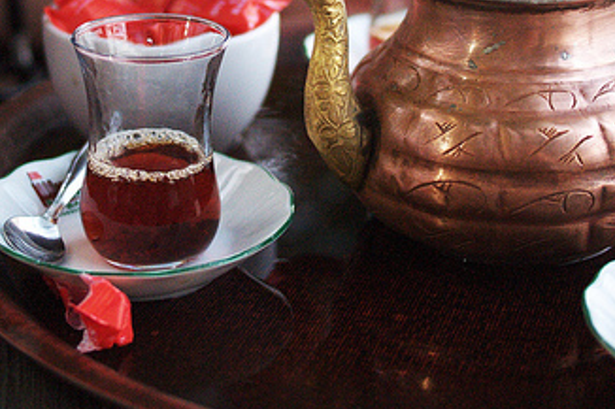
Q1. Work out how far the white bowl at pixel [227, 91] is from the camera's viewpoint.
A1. 67.7 centimeters

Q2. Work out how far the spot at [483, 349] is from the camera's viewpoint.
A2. 53.3 centimeters

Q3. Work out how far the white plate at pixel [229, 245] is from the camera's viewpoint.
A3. 57.9 centimeters

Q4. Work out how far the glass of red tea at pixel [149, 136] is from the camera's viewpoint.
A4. 58.1 centimeters

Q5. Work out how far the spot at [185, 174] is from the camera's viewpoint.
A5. 56.4 centimeters

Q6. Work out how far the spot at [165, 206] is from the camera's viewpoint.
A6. 55.7 centimeters

